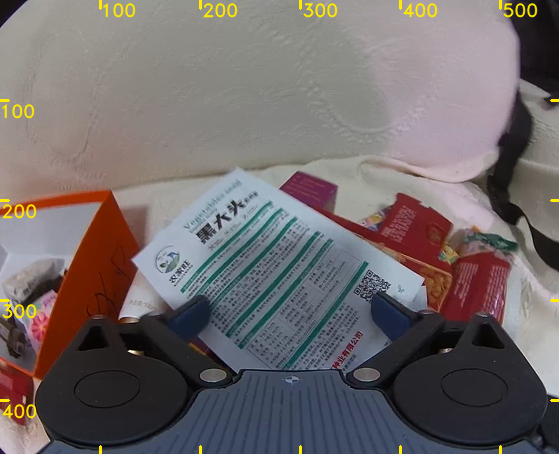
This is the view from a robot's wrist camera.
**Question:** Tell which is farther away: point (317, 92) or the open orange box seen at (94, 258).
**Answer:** point (317, 92)

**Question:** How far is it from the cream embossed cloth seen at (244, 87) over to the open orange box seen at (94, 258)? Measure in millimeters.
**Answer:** about 191 mm

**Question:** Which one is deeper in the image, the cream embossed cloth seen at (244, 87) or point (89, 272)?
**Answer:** the cream embossed cloth seen at (244, 87)

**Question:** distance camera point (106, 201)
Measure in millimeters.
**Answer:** about 187 mm

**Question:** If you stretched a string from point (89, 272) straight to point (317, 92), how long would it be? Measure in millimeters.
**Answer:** about 243 mm

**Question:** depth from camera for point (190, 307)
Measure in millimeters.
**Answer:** about 111 mm

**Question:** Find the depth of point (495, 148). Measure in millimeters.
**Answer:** about 255 mm

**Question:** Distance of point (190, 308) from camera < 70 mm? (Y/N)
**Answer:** N

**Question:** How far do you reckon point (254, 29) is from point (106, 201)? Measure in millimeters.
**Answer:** about 192 mm

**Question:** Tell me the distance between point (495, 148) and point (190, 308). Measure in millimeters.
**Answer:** about 387 mm

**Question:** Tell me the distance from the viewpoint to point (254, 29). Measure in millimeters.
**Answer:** about 167 mm

